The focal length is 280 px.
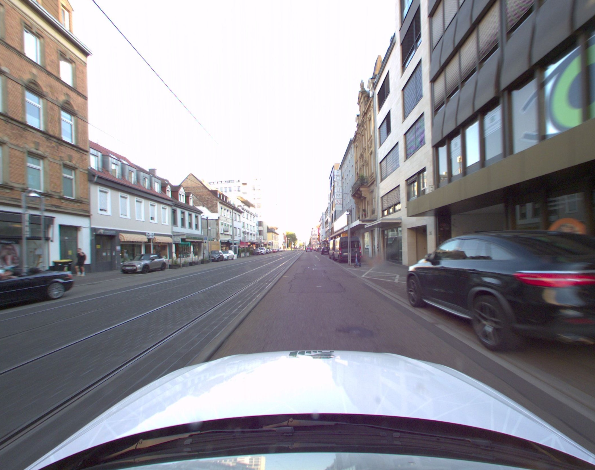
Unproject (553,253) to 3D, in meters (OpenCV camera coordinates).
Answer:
(3.18, 0.23, 3.28)

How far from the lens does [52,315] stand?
6.67m

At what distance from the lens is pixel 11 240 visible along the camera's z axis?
16.1 meters

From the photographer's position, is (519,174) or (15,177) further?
(15,177)

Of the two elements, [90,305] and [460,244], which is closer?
[460,244]

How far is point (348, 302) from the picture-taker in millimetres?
7450

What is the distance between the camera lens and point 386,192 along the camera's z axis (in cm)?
2344

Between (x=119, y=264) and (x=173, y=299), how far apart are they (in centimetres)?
1968

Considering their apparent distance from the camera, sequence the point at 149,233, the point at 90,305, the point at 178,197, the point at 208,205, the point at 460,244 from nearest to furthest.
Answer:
the point at 460,244 < the point at 90,305 < the point at 149,233 < the point at 178,197 < the point at 208,205

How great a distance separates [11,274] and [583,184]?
1566 cm

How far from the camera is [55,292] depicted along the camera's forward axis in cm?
967

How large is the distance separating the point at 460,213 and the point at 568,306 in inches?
499

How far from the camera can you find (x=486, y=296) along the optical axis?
12.6ft

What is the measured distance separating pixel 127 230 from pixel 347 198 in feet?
103

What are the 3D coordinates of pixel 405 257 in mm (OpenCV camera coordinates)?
(7653, 1562, 19123)

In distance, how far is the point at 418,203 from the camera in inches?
514

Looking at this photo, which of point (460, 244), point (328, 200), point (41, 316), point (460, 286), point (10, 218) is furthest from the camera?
point (328, 200)

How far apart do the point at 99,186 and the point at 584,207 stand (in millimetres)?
27912

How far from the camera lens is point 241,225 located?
68.0 meters

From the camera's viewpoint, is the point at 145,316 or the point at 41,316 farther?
the point at 41,316

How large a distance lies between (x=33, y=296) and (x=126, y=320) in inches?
220

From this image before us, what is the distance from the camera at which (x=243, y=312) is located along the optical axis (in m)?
6.27

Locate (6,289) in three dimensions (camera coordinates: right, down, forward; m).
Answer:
(-8.34, 1.55, 8.20)
